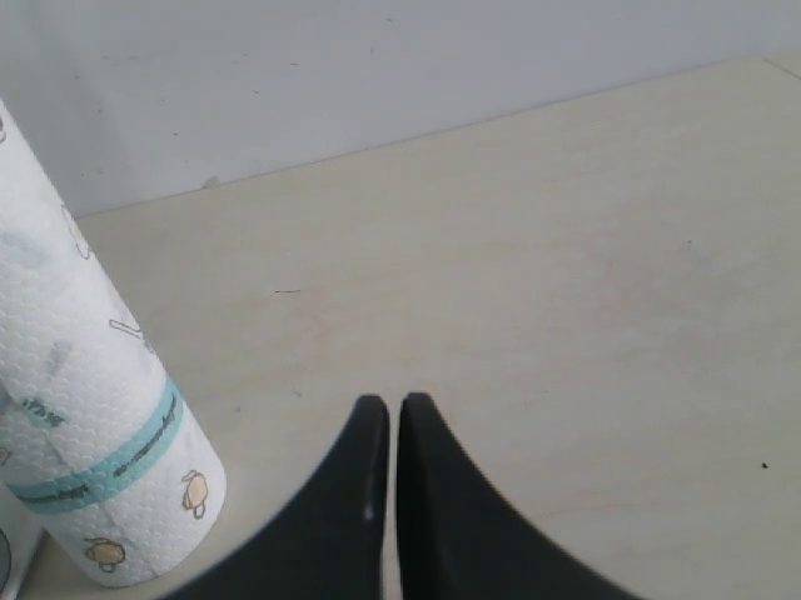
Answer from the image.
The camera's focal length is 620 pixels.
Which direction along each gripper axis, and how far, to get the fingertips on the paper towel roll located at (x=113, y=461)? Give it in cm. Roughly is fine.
left: 12 / down: 10 / forward: 13
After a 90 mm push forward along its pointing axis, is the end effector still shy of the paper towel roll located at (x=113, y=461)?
Yes
